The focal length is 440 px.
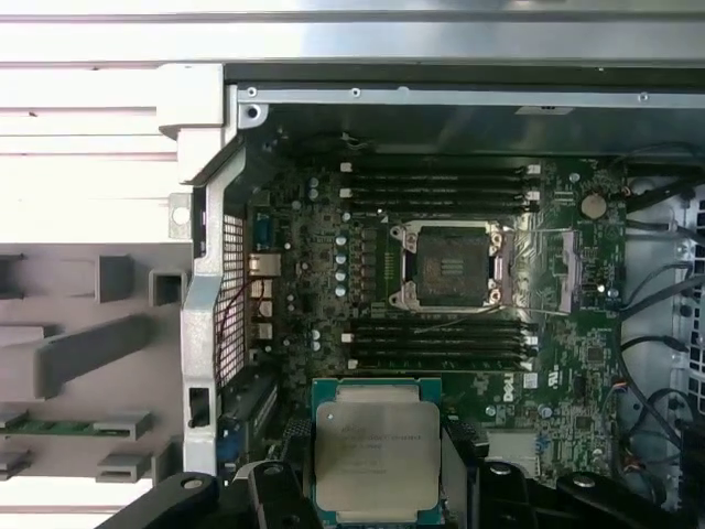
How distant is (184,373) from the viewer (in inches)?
8.50

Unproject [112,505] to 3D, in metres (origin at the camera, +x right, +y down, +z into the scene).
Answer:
(-0.218, 0.214, 0.391)

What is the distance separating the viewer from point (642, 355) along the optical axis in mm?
377

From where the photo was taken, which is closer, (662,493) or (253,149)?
(253,149)

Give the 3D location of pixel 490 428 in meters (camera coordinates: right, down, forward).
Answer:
(0.118, 0.134, 0.368)

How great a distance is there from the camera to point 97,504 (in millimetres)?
392

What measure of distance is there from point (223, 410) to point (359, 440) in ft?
0.486

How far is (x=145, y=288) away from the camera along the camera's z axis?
1.243ft

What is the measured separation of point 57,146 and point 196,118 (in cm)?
25.3

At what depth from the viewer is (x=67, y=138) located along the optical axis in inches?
14.93

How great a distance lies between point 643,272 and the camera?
1.233ft

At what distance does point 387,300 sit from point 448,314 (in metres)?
0.053

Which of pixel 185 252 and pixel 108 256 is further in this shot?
pixel 185 252

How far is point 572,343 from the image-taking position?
0.365 m

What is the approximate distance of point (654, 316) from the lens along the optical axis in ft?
1.227

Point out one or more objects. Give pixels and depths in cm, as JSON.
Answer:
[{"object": "cpu", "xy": [377, 452], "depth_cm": 14.5}, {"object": "green motherboard", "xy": [332, 266], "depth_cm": 36.4}, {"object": "dark square socket", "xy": [452, 266], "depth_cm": 36.2}]

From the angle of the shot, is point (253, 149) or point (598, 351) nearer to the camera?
point (253, 149)
